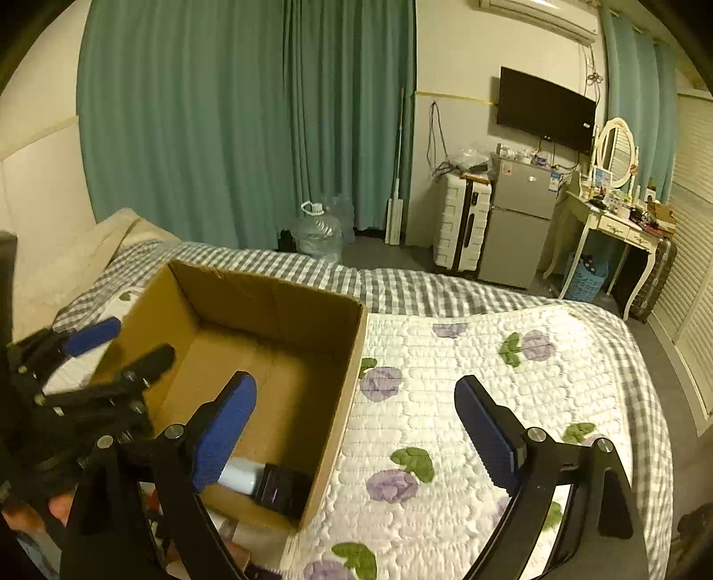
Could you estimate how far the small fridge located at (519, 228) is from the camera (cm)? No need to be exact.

138 centimetres

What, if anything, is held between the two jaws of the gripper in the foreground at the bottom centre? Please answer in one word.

Nothing

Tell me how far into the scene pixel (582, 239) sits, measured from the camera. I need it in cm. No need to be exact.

119 centimetres

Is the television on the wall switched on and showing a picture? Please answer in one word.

No

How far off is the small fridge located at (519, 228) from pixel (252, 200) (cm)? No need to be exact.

167 centimetres

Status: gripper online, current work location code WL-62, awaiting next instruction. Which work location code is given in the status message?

Work location code WL-62

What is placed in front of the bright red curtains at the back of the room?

The curtains are green rather than red, and a large clear plastic bottle stands in front of them.

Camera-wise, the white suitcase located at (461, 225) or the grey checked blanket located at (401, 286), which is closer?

the grey checked blanket

